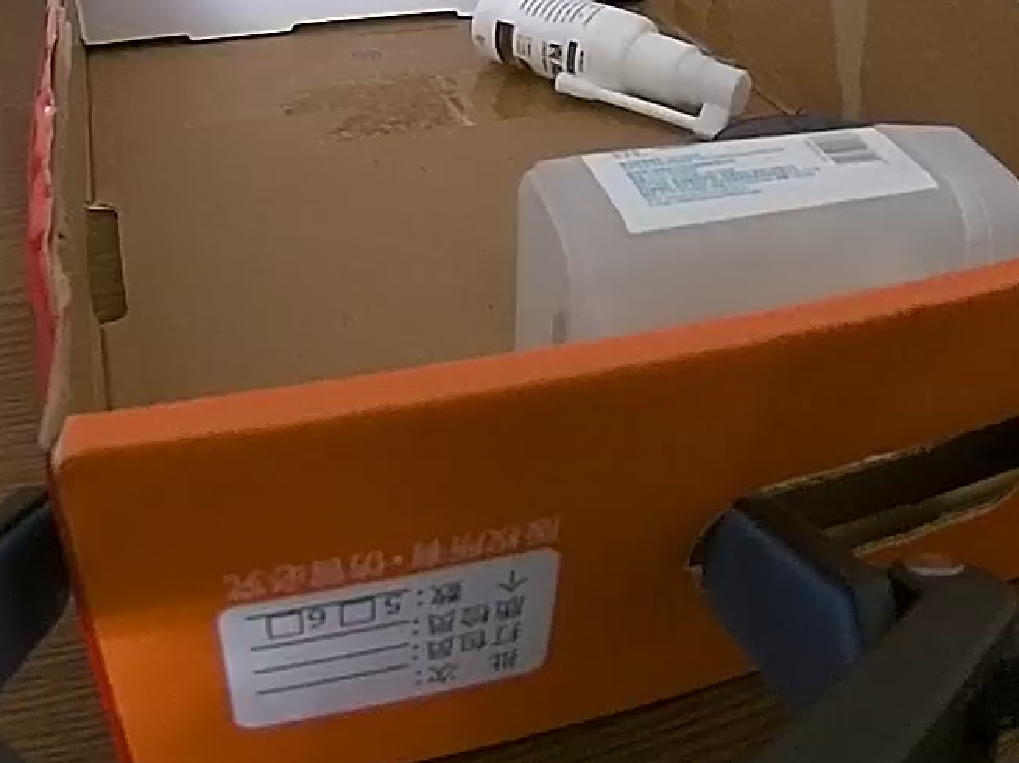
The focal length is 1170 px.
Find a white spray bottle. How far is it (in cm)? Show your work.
Location: (605, 55)
Opposite edges: (598, 101), (627, 9)
Apparent span = sqrt((627 - 598)^2 + (101 - 9)^2) = 96 px
True span: about 3.0 cm
Depth = focal length * true span / apparent span = 1170 * 3.0 / 96 = 36.6 cm
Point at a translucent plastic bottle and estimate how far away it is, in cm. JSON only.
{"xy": [768, 234], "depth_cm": 16.3}
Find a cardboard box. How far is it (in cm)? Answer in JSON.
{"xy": [714, 436], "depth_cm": 13.0}
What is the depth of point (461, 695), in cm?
14.2
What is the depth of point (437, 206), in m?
0.299
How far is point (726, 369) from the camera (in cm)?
12.5
